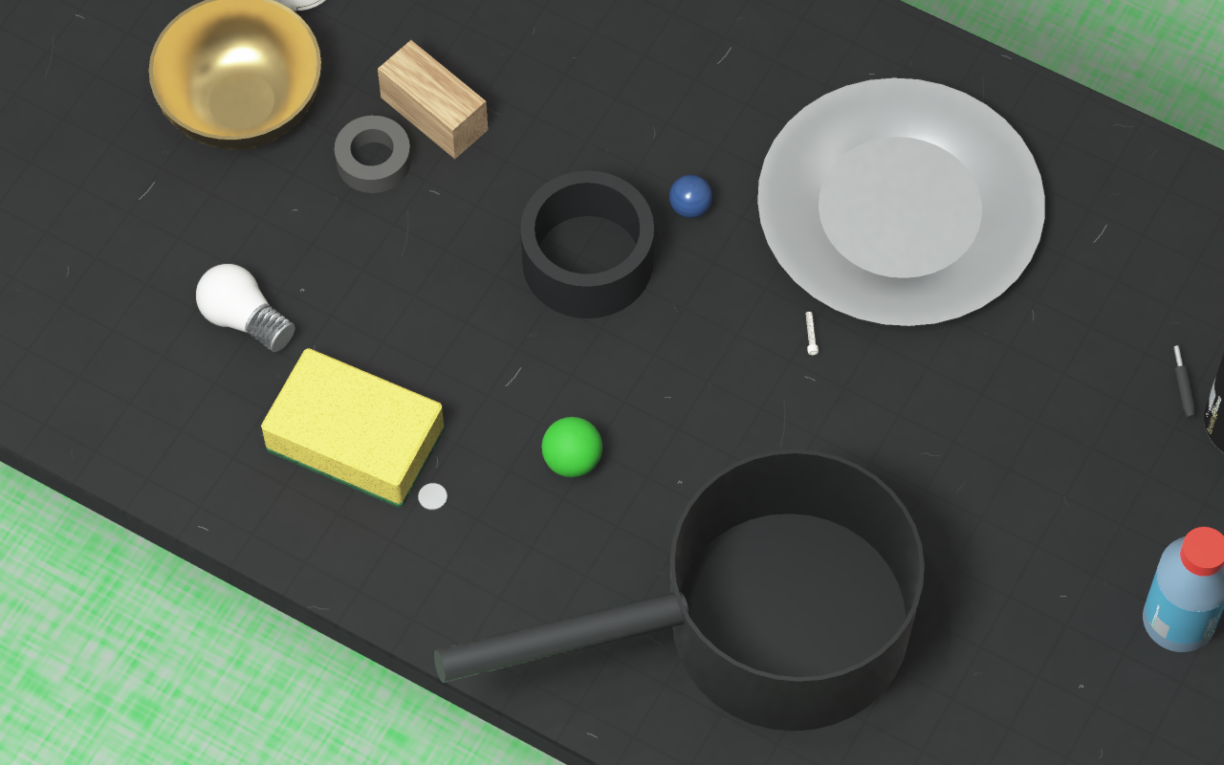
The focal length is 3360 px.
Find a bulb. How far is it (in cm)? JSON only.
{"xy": [241, 306], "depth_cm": 240.2}
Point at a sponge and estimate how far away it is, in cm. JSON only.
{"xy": [353, 427], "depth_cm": 235.5}
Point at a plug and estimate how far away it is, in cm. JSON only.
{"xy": [1184, 385], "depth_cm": 240.3}
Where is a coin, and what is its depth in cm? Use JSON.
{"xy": [432, 496], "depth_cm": 237.2}
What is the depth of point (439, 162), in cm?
250.1
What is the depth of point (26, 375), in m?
2.420
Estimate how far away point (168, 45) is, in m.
2.503
